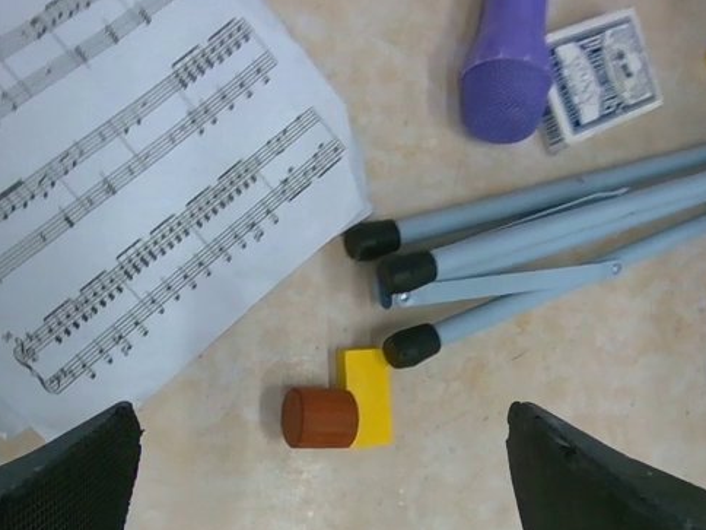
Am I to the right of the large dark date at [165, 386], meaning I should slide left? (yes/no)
I can't answer that: there isn't a large dark date in the photo.
